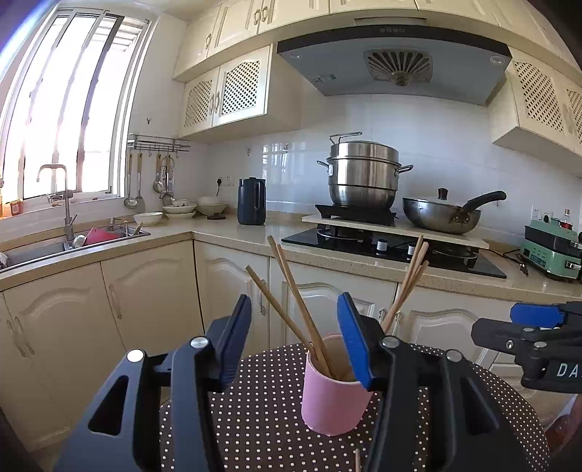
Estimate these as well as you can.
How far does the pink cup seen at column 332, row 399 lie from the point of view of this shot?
It's roughly 7.0 inches from the lens.

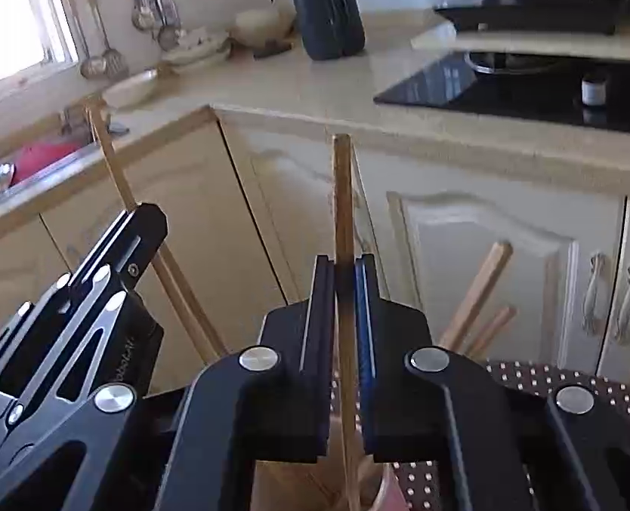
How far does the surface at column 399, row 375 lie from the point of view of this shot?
It's roughly 3.2 inches from the lens.

